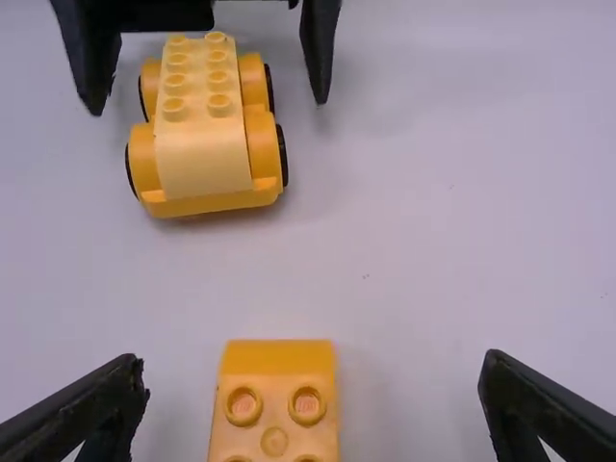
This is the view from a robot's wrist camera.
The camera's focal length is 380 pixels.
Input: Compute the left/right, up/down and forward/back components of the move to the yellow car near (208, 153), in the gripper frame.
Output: Left by 3.7 cm, up by 4.1 cm and forward by 6.3 cm
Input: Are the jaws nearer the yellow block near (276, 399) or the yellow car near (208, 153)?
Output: The yellow block
